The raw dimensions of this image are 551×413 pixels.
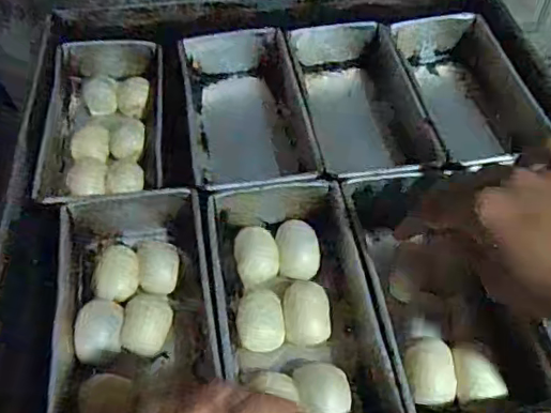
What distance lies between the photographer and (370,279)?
411 millimetres

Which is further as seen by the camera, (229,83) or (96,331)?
(229,83)

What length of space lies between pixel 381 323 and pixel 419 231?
0.331 feet

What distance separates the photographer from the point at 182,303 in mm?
451

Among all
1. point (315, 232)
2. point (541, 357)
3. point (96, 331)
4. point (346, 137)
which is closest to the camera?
point (541, 357)

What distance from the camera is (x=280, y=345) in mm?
428

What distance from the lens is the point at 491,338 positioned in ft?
1.33

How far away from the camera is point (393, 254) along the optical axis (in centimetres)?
45.5

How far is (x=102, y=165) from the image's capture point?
53.0 cm

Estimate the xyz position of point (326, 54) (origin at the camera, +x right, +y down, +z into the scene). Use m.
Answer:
(0.054, -0.158, 0.630)

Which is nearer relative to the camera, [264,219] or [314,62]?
[264,219]

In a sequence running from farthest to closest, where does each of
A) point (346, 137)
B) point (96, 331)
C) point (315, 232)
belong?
point (346, 137)
point (315, 232)
point (96, 331)

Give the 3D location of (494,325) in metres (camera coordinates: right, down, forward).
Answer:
(0.149, 0.081, 0.409)

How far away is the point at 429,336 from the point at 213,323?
0.15 meters

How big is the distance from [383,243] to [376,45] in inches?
10.13

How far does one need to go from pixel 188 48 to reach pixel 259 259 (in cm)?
24.7

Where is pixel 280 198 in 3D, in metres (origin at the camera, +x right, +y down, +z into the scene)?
(0.005, -0.006, 0.493)

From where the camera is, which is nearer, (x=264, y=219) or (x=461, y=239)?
(x=461, y=239)

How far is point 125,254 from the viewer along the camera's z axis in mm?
462

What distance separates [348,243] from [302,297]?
0.05m

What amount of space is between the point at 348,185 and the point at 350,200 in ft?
0.04

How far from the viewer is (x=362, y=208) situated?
470 millimetres

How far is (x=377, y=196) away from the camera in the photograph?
18.64 inches
